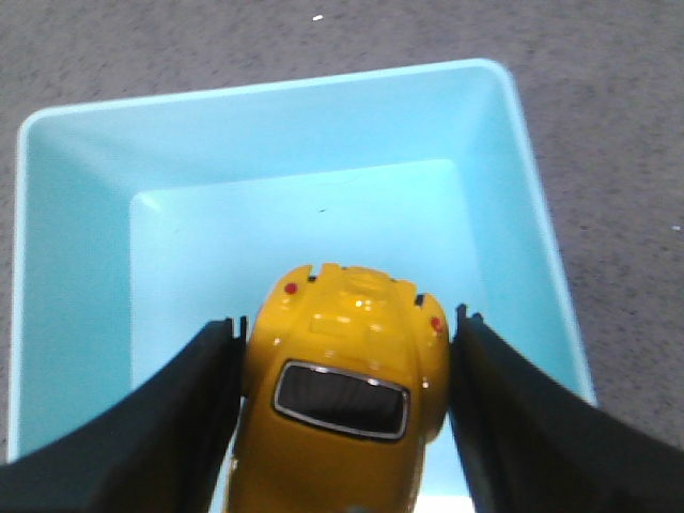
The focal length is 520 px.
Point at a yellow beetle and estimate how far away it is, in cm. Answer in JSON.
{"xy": [321, 455], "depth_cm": 9.5}
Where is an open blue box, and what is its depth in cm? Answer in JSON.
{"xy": [278, 129], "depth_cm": 29.2}
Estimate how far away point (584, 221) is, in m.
0.34
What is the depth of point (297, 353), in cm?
10.1
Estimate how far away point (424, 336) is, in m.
0.11
